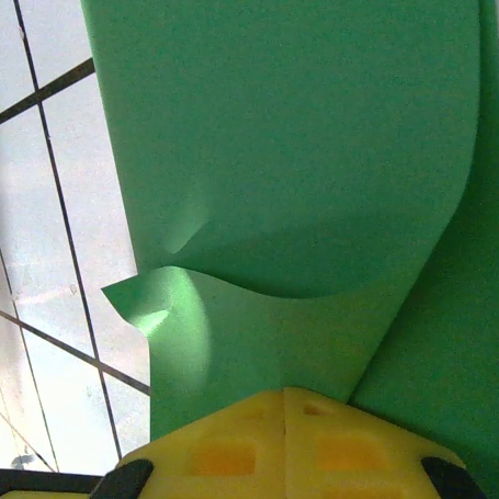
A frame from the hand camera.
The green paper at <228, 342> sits 2.0 centimeters from the gripper's fingertips.
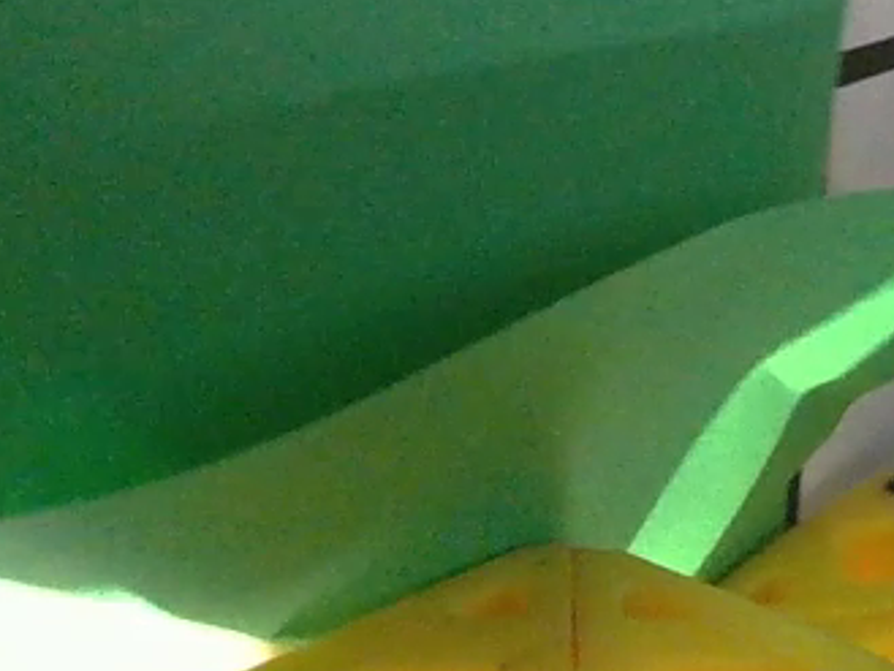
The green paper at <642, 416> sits 1.8 centimeters from the gripper's fingertips.
